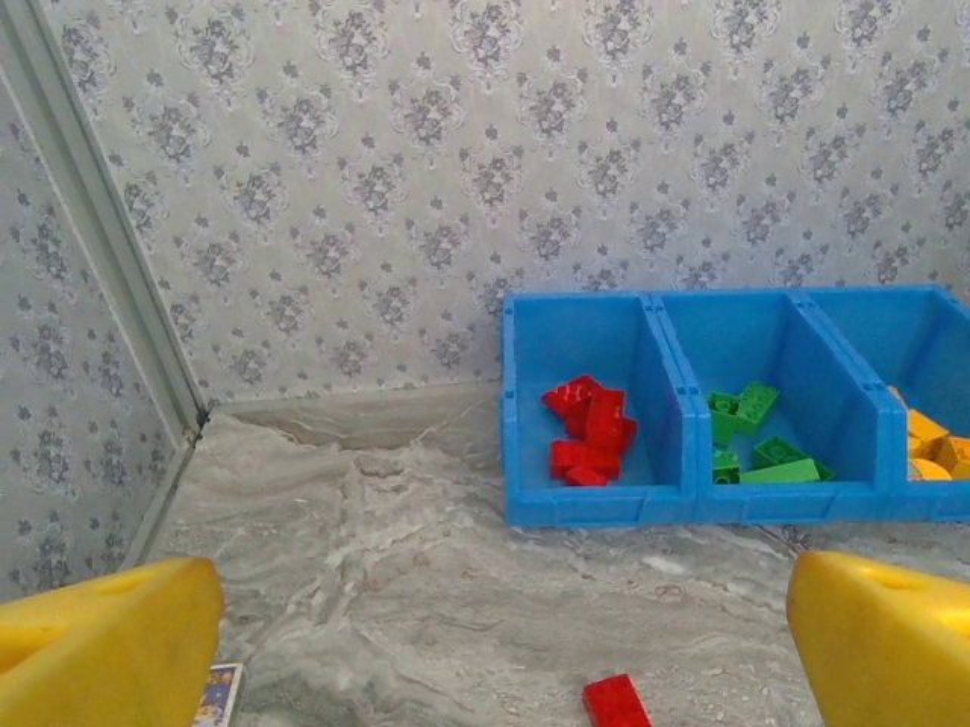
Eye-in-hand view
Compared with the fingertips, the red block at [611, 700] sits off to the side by 0.074 m right.
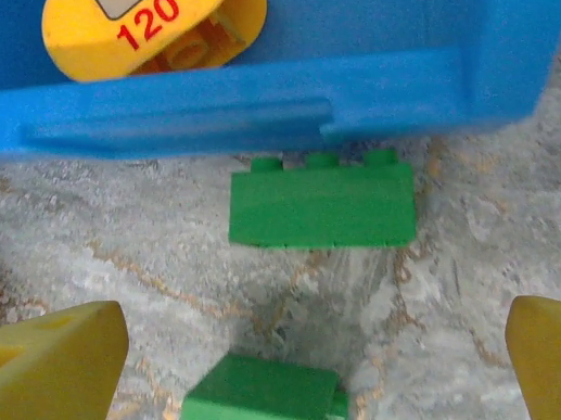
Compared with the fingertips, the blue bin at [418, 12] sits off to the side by 0.033 m right.
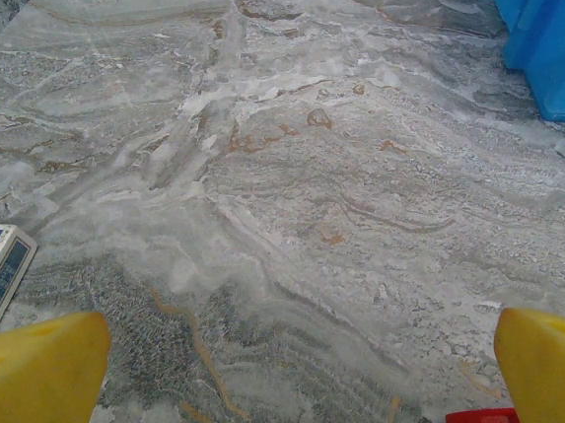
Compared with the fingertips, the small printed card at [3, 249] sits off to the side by 0.118 m left.
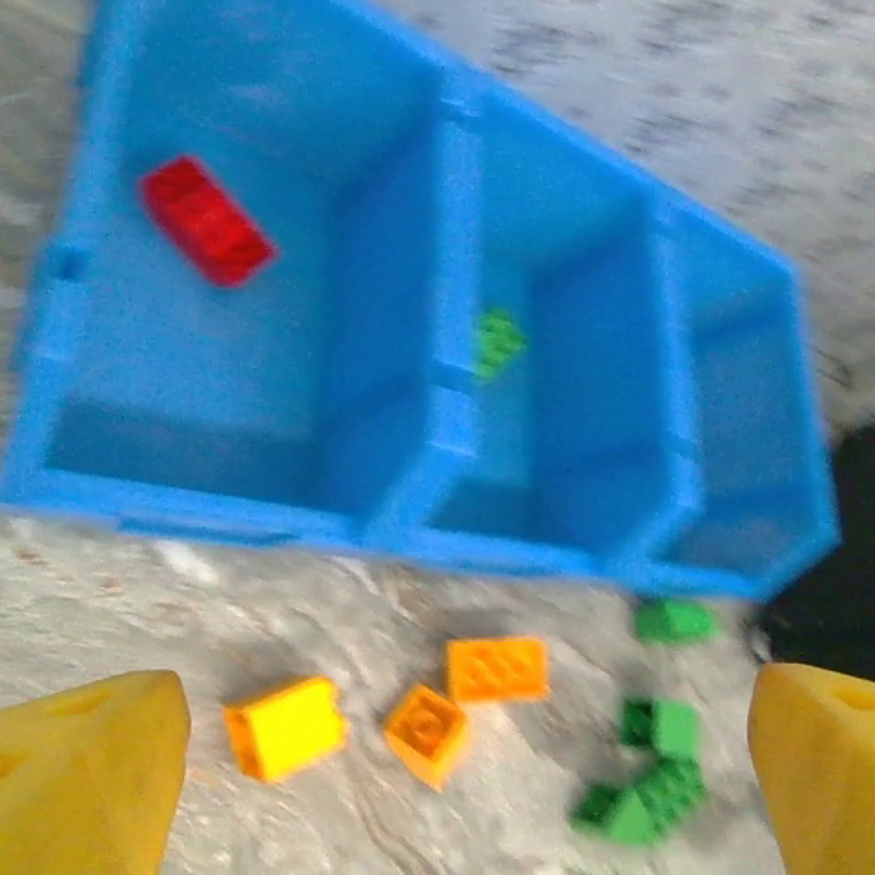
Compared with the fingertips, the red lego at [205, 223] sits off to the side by 0.127 m left.
